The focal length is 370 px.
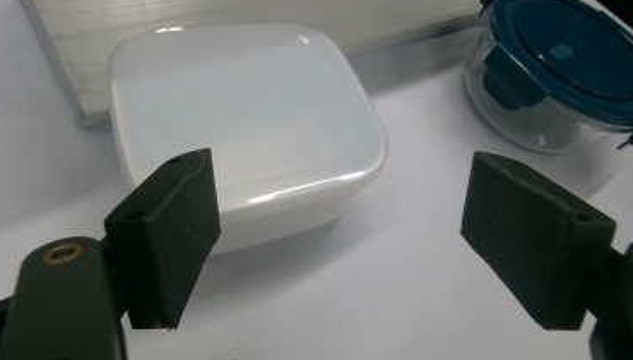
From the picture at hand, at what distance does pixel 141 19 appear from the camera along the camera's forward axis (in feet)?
0.86

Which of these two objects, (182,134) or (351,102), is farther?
(351,102)

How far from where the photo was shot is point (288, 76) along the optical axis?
7.77 inches

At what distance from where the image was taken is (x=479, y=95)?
0.31 meters

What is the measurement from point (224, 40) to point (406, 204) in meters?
0.15

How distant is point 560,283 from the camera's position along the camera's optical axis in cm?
7.8

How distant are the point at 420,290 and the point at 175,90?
0.17 metres

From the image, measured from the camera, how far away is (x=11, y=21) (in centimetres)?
25.1

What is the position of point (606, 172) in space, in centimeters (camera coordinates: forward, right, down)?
(32.3, 25.5, -0.7)

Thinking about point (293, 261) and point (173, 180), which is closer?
point (173, 180)

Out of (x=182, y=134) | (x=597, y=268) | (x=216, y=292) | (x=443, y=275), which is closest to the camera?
(x=597, y=268)

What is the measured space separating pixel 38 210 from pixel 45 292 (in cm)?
16.5

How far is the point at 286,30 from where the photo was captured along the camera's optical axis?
0.22m

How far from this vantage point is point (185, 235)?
86 millimetres

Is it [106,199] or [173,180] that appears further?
[106,199]

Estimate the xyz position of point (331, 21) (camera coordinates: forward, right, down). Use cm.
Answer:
(31.2, 1.2, -13.2)

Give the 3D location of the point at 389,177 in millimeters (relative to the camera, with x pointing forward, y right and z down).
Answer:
(260, 51, -2)

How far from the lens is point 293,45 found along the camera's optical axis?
0.21 metres

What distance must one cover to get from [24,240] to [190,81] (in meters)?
0.11

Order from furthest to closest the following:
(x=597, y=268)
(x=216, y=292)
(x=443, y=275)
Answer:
(x=443, y=275) → (x=216, y=292) → (x=597, y=268)

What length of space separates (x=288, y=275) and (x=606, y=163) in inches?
12.18

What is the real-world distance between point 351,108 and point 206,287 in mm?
120

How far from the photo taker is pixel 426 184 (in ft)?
0.87
